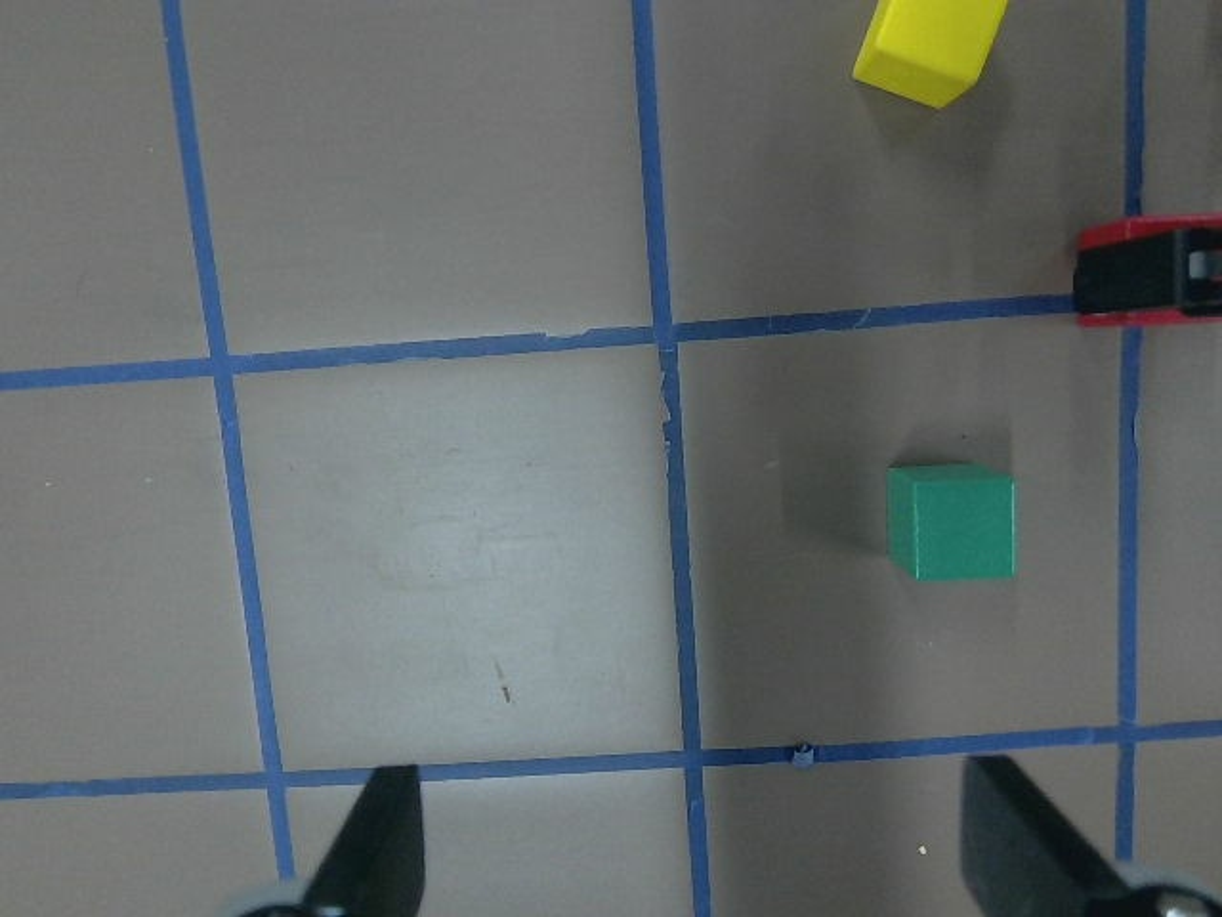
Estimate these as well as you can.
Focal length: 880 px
The distance from the camera to the green block at (948,511) is 429 millimeters.
The segment joining the green block at (948,511) and the yellow block at (927,46) has a length of 214 millimeters.
The green block at (948,511) has a width of 61 millimeters.
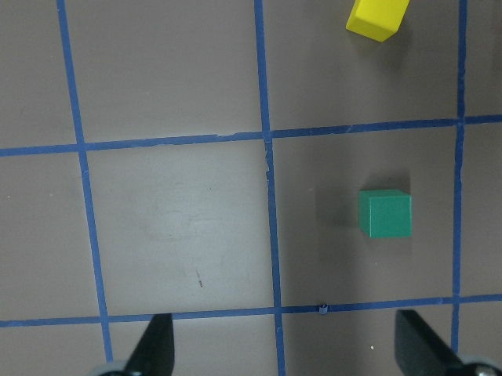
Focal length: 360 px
The distance from the camera to the yellow block at (375,19) is 391 millimeters.
The segment joining the yellow block at (375,19) and the green block at (384,207) has a length of 210 millimeters.
